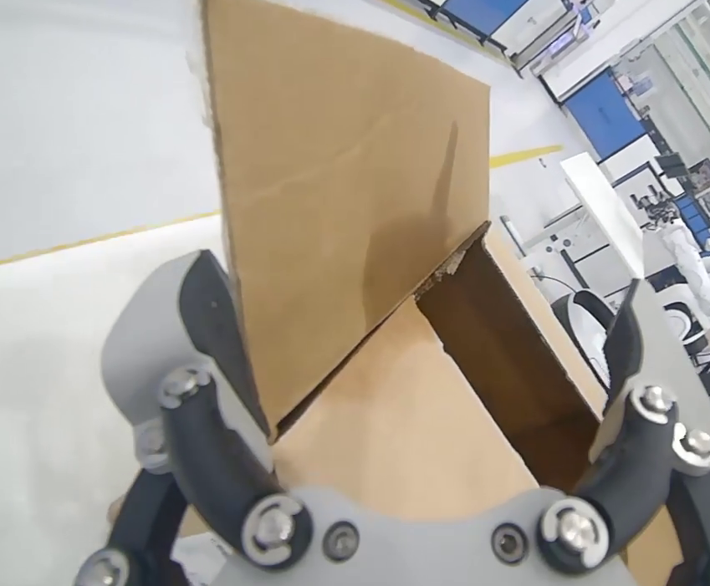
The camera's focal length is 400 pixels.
Could you figure out which of point <663, 343> and point <578, 105> is farther away?
=> point <578, 105>
Point <635, 109> — depth (m)? Round it. Number only.
=> 5.0
Estimate how far from the lens point <120, 175> is. In m, please. Round it. Number only.
=> 1.1
how about point <435, 22>, is it farther than 2 meters from the camera
=> yes
